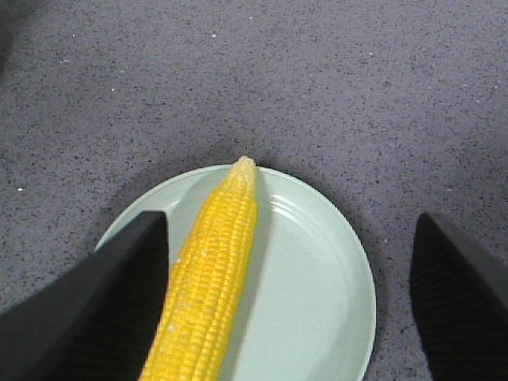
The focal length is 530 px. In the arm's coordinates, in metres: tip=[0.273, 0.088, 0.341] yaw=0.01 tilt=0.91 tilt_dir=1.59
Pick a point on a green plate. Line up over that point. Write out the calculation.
Green plate: at (305, 327)
Where the gripper would land: (288, 370)
Offset right in the image ~ 0.010 m
Offset up in the image ~ 0.024 m
Image right, in the arm's axes = (cos(yaw), sin(yaw)) = (cos(0.01), sin(0.01)) = (1.000, 0.010)
Image up, in the arm's axes = (-sin(yaw), cos(yaw)) = (-0.010, 1.000)
Move = offset right * image right + offset up * image up = 0.010 * (1.000, 0.010) + 0.024 * (-0.010, 1.000) = (0.010, 0.024) m
Goal = tip + move = (0.273, 0.088) + (0.010, 0.024) = (0.283, 0.112) m
Length of the move = sqrt(0.010**2 + 0.024**2) = 0.026 m
Lined up before the move (within 0.02 m)? 0.026 >= 0.02, so no
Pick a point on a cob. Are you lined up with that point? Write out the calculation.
Cob: at (206, 277)
Where the gripper would land: (288, 370)
Offset right in the image ~ -0.052 m
Offset up in the image ~ 0.049 m
Image right, in the arm's axes = (cos(yaw), sin(yaw)) = (cos(0.01), sin(0.01)) = (1.000, 0.010)
Image up, in the arm's axes = (-sin(yaw), cos(yaw)) = (-0.010, 1.000)
Move = offset right * image right + offset up * image up = -0.052 * (1.000, 0.010) + 0.049 * (-0.010, 1.000) = (-0.052, 0.048) m
Goal = tip + move = (0.273, 0.088) + (-0.052, 0.048) = (0.221, 0.136) m
Length of the move = sqrt((-0.052)**2 + 0.048**2) = 0.071 m
Lined up (within 0.02 m)? 0.071 >= 0.02, so no
